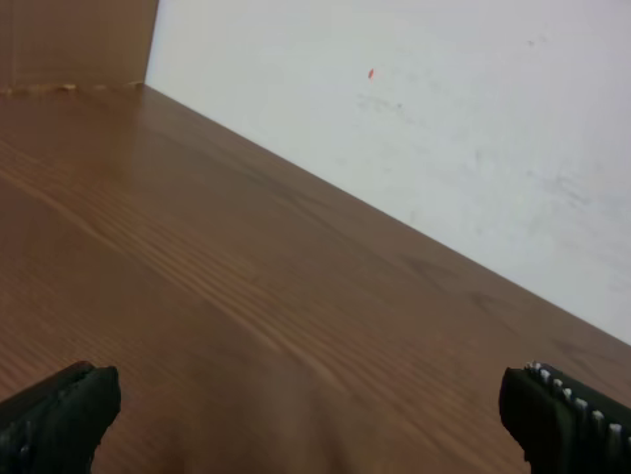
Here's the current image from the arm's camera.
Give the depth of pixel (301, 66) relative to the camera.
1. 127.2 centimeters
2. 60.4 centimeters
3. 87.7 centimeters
2
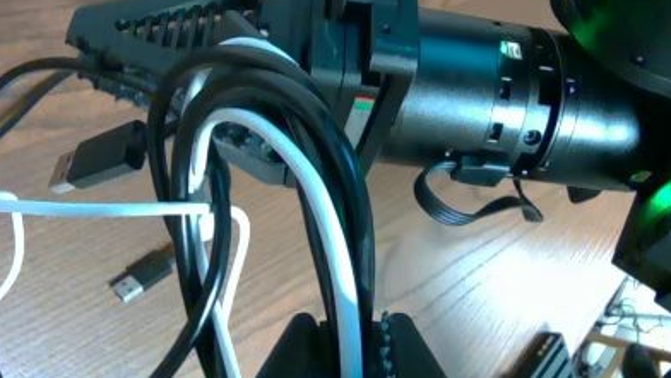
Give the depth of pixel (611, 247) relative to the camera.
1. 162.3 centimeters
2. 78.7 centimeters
2
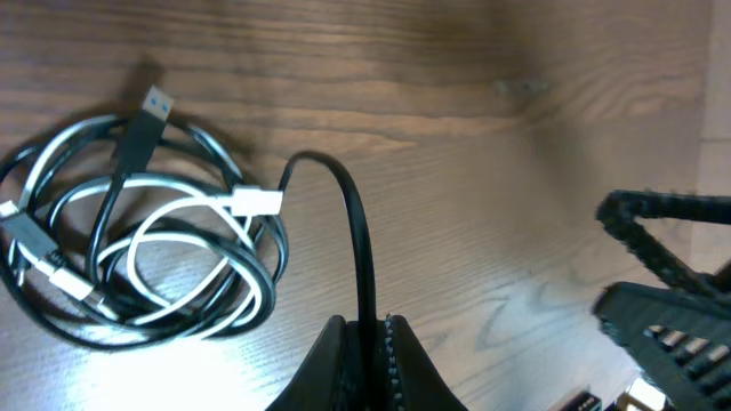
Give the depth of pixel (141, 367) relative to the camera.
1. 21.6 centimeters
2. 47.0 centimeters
1
